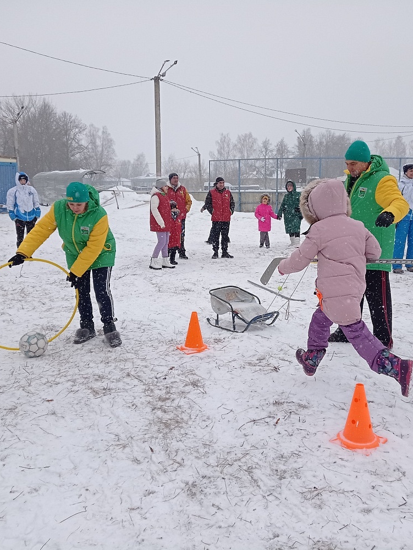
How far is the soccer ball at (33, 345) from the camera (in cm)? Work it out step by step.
Edges: (18, 343), (48, 343)
Physical size ≈ 31.6 cm
Size in the image = 48 − 18 = 30 px
Focal length ≈ 420 px
Distance = focal length × physical size ÷ size in the image = 420 × 31.6 ÷ 30 = 442.4 cm
